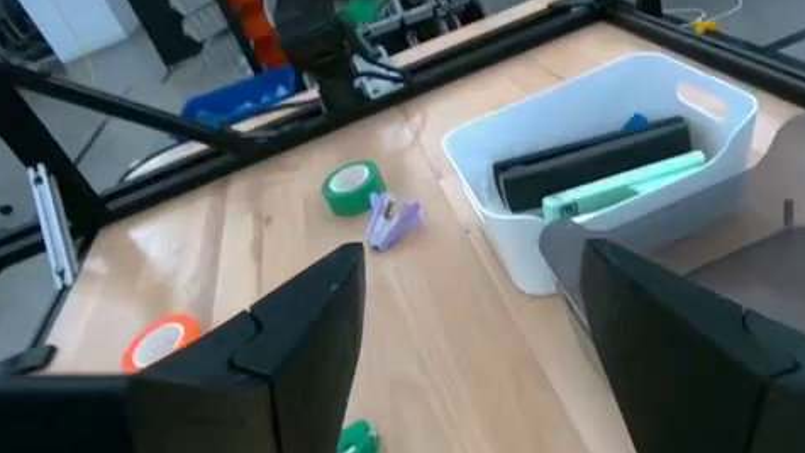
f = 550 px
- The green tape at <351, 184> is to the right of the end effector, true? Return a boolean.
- false
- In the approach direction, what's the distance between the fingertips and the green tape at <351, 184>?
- 40.7 centimetres
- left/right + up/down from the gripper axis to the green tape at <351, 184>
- left by 7.8 centimetres / down by 15.0 centimetres
